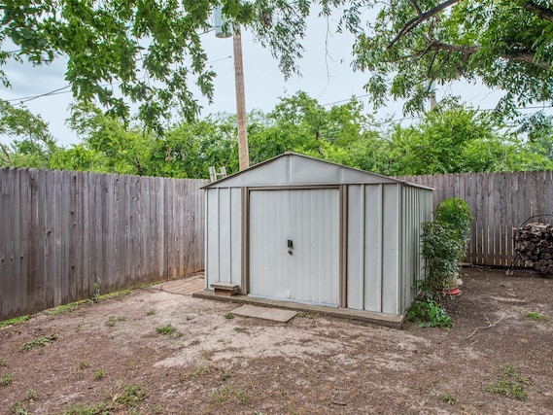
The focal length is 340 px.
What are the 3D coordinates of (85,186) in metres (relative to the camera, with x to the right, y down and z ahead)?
(-2.61, -0.29, 4.70)

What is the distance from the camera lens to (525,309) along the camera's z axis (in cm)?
425

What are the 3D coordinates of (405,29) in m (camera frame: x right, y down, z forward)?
(2.06, -2.83, 5.42)

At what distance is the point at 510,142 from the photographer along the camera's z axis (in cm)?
926

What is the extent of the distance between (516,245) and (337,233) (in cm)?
397

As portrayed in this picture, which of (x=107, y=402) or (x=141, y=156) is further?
(x=141, y=156)

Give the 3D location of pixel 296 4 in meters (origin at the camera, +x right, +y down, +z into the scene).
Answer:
(0.33, -3.31, 5.58)

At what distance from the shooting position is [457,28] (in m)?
7.29

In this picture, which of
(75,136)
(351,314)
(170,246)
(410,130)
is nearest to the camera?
(351,314)

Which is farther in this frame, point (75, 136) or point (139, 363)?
point (75, 136)

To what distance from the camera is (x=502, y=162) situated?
29.1ft

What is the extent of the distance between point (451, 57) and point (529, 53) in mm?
1909

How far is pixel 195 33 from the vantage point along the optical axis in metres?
3.42

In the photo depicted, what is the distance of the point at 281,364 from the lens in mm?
2871

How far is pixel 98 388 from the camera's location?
254 centimetres

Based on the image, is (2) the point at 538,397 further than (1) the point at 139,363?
No

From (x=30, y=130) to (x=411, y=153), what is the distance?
16.5m

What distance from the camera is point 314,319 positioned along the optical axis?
13.2 ft

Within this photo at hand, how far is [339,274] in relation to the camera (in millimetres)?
4160

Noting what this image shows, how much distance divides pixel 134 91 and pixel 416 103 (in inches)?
262

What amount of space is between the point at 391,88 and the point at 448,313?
5.26 m

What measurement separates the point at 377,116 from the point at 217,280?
31.4 feet

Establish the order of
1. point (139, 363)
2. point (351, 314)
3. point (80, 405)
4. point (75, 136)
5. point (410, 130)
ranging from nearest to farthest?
point (80, 405)
point (139, 363)
point (351, 314)
point (410, 130)
point (75, 136)
